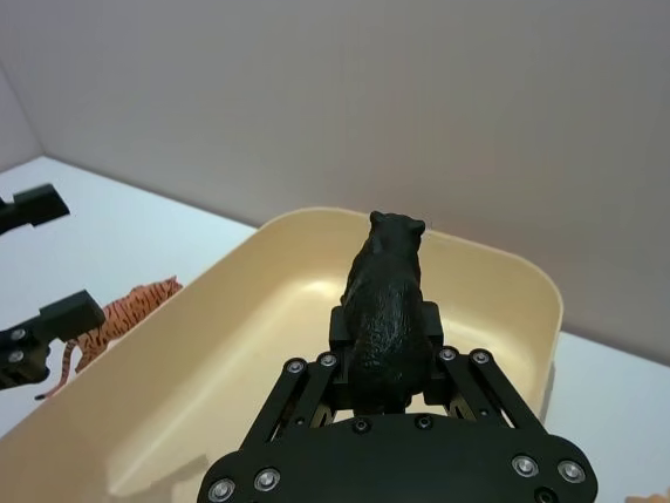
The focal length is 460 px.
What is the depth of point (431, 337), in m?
0.155
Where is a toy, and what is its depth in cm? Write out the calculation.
Location: (387, 285)
Endpoints: (345, 315), (422, 309)
Size in pixels = sqrt((422 - 345)^2 + (315 - 309)^2) = 77 px
Actual size ≈ 2.6 cm
Distance from the camera = focal length * actual size / size in pixels = 460 * 2.6 / 77 = 15.5 cm
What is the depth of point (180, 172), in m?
0.537
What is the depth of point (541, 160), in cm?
31.5
